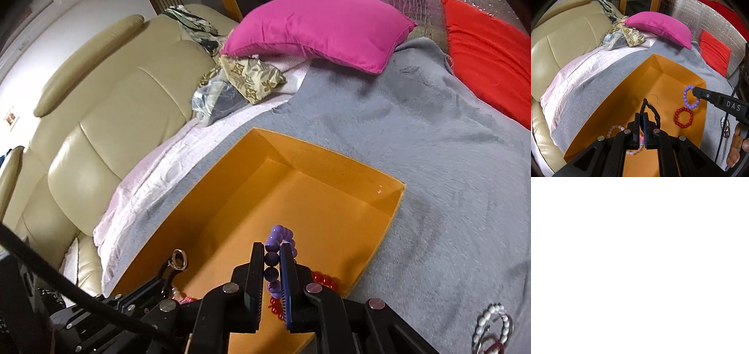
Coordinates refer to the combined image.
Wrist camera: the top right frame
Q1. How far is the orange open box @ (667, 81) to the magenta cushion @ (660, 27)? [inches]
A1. Approx. 11.0 inches

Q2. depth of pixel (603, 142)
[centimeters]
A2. Approx. 6.3 centimeters

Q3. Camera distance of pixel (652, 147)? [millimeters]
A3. Approx. 66 millimeters

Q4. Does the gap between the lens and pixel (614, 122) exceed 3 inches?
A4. Yes

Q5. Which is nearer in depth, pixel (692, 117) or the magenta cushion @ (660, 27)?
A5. Pixel (692, 117)

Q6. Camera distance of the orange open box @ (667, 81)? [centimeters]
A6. Approx. 26.1 centimeters

